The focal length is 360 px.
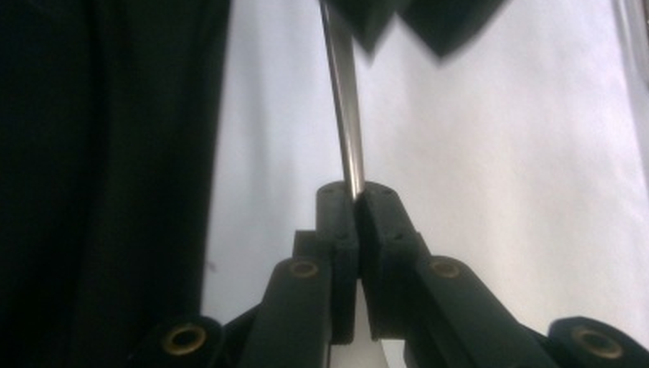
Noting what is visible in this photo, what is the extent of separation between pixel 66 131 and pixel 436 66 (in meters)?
0.167

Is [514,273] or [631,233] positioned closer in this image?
[514,273]

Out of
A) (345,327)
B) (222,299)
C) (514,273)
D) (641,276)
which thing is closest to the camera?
(345,327)

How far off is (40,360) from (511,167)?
8.38 inches

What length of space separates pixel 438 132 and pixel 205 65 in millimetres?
110

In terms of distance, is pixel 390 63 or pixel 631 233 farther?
pixel 631 233

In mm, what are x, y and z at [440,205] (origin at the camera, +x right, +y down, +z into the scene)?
(52, 10, 163)

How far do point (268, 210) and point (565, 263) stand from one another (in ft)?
0.494

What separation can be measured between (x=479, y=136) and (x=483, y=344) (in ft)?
0.482

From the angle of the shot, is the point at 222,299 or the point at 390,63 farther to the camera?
the point at 390,63

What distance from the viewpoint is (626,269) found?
7.51 inches

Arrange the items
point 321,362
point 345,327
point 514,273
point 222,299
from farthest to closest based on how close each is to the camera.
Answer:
1. point 514,273
2. point 222,299
3. point 345,327
4. point 321,362

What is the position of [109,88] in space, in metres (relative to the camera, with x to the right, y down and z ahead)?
(-0.092, -0.041, 0.152)

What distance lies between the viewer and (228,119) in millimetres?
141

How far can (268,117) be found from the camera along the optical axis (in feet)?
0.480

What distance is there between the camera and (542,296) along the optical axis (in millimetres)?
170

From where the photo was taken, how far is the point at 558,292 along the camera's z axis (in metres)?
0.174

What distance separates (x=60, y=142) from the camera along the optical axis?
137 millimetres

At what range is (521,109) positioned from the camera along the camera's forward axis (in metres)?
0.191

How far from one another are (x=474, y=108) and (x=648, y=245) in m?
0.128

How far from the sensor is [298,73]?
155mm

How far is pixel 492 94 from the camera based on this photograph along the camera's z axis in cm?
18.7

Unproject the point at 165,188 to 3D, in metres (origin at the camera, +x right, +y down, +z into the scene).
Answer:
(-0.064, 0.002, 0.143)
